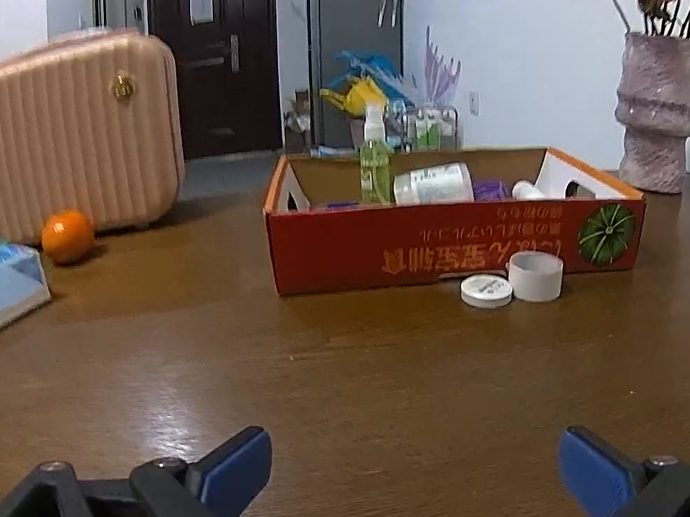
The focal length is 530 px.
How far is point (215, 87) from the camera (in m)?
4.281
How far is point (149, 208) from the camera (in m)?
0.565
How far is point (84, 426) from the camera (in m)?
0.268
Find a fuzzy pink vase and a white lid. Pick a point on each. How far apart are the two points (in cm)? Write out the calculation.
Fuzzy pink vase: at (659, 90), depth ≈ 64.7 cm
White lid: at (491, 293), depth ≈ 40.4 cm
Gap in the image plane ≈ 41.1 cm
Depth gap = 64.7 − 40.4 = 24.3 cm
Distance = √(gap in the image plane² + depth gap²) = √(41.1² + 24.3²) = 47.7 cm
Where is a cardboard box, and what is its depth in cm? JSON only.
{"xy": [593, 220], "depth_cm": 43.3}
